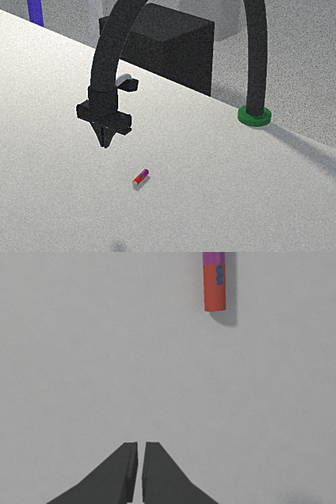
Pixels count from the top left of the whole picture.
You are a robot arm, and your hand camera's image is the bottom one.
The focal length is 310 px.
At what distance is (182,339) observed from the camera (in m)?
0.22

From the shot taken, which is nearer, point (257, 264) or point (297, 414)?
point (257, 264)

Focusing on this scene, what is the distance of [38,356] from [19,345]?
1.5 centimetres

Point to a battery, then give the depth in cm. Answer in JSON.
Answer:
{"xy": [214, 281], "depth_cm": 19.2}

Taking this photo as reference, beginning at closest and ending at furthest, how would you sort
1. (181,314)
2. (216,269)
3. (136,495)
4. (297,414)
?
(216,269)
(181,314)
(297,414)
(136,495)

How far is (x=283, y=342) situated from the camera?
21.8 centimetres

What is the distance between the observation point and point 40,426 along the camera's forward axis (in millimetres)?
242

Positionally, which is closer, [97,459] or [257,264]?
[257,264]

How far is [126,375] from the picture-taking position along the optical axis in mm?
228

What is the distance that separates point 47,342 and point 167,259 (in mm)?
103

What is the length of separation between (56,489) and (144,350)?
0.14m

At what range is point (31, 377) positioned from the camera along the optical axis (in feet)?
0.75

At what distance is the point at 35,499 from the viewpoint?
10.39 inches

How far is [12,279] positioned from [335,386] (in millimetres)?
243

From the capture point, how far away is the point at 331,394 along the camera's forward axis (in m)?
0.23

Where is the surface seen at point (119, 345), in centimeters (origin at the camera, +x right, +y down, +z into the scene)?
(-3.5, -2.3, 22.1)

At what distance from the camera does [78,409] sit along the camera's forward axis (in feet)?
0.78

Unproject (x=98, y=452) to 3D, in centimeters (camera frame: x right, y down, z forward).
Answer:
(-5.6, 6.0, 24.8)
